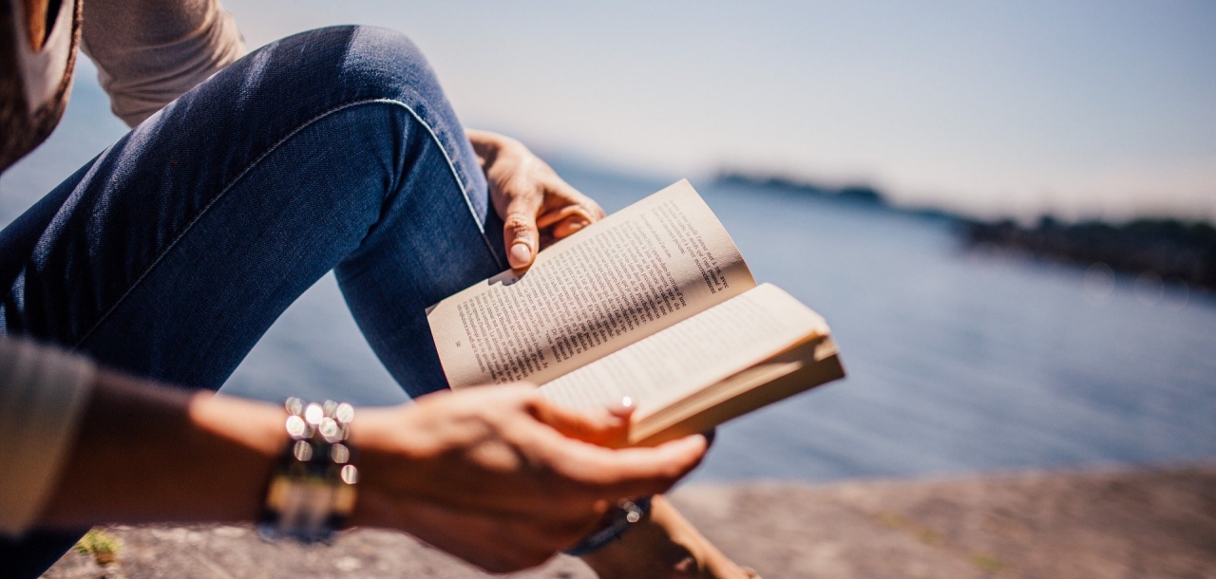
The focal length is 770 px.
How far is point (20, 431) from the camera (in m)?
0.253
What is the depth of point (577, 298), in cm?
46.2
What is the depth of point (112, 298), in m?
0.399
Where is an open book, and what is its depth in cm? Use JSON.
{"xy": [638, 323], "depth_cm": 44.8}
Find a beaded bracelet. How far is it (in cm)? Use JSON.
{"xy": [312, 475], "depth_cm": 29.1}
